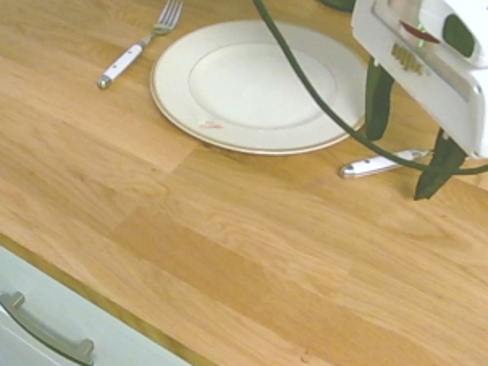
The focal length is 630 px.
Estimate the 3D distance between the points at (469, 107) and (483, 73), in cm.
3.8
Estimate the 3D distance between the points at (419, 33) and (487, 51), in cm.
7.5
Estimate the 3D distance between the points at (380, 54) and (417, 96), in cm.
6.0
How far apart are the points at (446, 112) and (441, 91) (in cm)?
1.7
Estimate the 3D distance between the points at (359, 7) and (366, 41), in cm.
3.2
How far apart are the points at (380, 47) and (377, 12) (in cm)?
3.2
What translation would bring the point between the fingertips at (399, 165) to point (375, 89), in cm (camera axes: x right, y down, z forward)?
-2.4, -7.3, -0.4
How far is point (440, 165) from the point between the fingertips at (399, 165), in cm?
8.0
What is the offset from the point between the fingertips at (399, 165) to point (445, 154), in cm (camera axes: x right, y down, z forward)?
0.7, -1.7, -8.9
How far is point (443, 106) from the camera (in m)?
0.494
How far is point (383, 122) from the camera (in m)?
0.621
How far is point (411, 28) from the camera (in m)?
0.496
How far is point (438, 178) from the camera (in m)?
0.543
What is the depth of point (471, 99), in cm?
46.4
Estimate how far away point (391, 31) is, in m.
0.544
